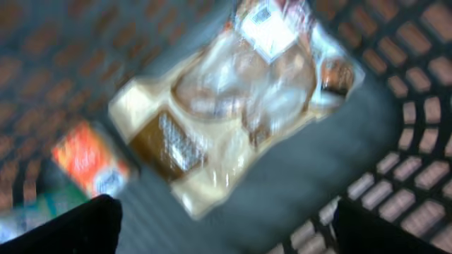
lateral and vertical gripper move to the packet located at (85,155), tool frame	left 6 in, then down 2 in
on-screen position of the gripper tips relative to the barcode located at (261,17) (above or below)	below
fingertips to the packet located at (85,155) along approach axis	5 in
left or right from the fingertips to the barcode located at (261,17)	right
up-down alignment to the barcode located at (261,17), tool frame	up 3 in
